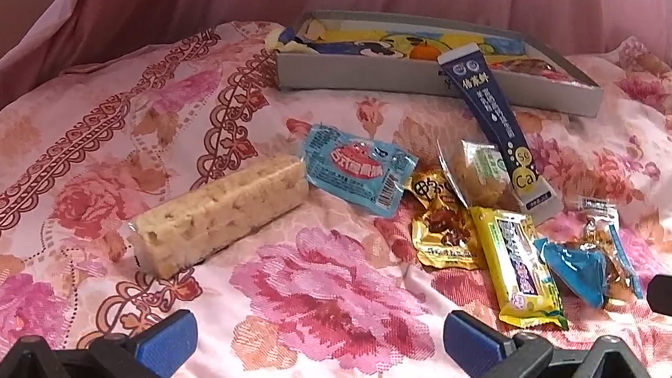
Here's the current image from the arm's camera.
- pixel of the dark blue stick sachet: column 500, row 130
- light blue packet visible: yes
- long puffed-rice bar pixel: column 219, row 210
